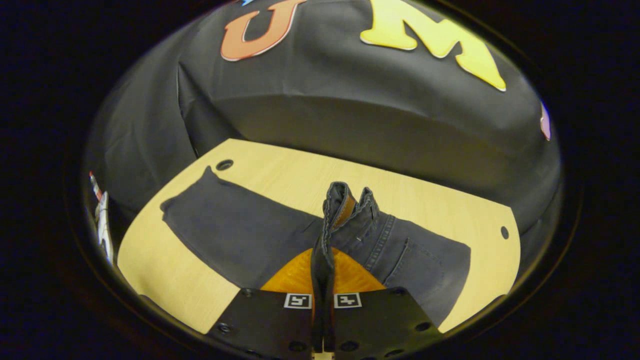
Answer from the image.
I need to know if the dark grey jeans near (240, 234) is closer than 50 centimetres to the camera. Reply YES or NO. YES
